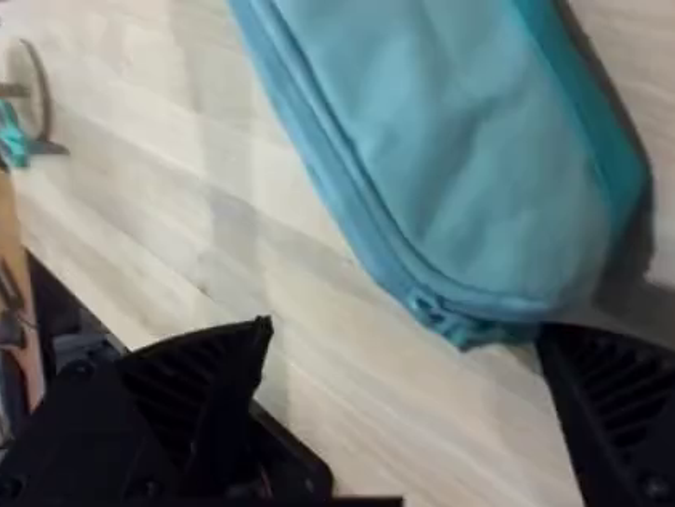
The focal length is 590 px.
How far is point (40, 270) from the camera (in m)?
1.330
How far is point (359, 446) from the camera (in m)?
0.360
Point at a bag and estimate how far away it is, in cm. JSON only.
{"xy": [476, 162], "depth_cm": 18.0}
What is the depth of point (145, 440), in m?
0.121
